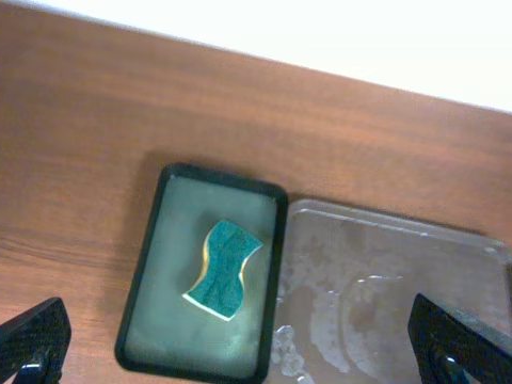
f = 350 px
Do I correct left or right to get aligned with the sponge? Return JSON.
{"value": "left"}

Please report the distance between the lens and the sponge. [inches] Return JSON.
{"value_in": 18.5}

